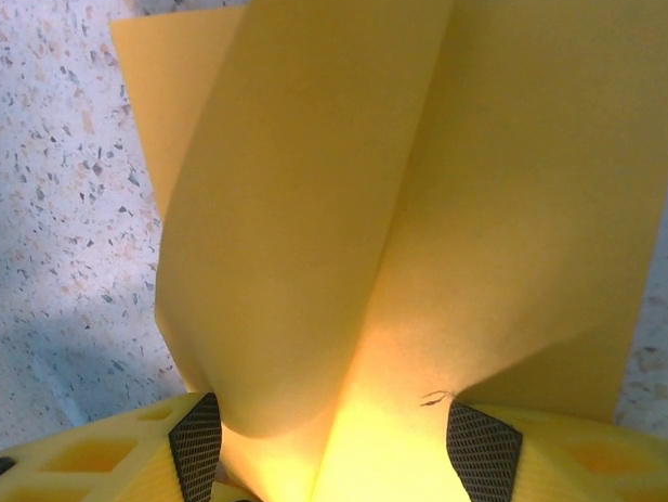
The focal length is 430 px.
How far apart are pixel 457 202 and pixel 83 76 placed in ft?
0.29

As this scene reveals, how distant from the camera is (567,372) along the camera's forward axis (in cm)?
7.5

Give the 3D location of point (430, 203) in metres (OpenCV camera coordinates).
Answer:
(0.017, -0.008, 0.074)

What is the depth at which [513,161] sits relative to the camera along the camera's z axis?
0.217 feet

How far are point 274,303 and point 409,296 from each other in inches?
1.13

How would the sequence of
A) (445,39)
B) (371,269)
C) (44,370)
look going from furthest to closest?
(44,370), (371,269), (445,39)

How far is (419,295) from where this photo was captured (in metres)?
0.08

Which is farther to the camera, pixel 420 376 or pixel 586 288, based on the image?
pixel 420 376

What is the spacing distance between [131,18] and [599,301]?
0.10 meters

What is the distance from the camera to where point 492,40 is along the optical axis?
2.41 inches

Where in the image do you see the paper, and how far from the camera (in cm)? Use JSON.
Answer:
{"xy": [424, 188], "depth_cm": 7.3}

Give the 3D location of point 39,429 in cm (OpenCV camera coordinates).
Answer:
(-13.3, 8.1, 18.9)

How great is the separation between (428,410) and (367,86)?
6.7 cm

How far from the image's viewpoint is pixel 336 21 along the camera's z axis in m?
0.07

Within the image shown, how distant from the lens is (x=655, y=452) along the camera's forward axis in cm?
6.2

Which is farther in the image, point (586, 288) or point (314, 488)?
point (314, 488)

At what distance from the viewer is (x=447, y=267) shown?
0.253 ft

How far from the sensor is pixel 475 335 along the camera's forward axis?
0.262ft
